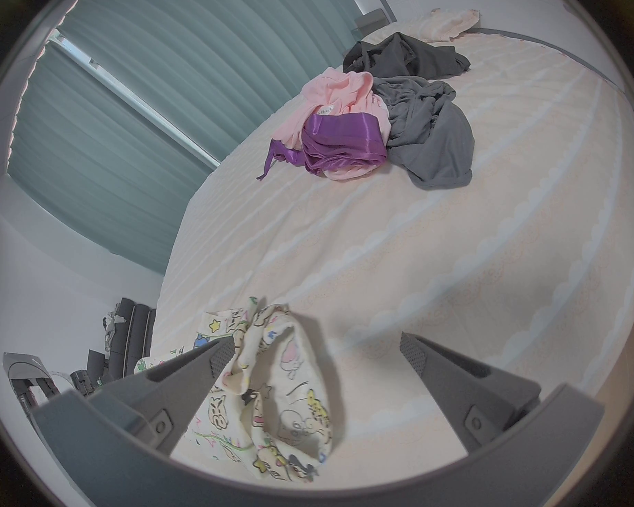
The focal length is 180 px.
<question>distance camera point (x=407, y=350)
I need it in cm. Just the number.</question>
<answer>8.5</answer>
<question>Quick check: how far is point (x=204, y=268) from point (x=407, y=350) in cm? Just the number.</question>
<answer>46.5</answer>
<question>What depth does the camera see point (x=204, y=268) at in cm? Just the number.</question>
<answer>40.7</answer>
<question>Less than 50 cm from the camera: is that where point (x=334, y=121) is? Return a boolean.</question>
<answer>true</answer>
<question>What's the distance to point (x=371, y=157) from the camera position in cm? Just the number.</question>
<answer>18.8</answer>
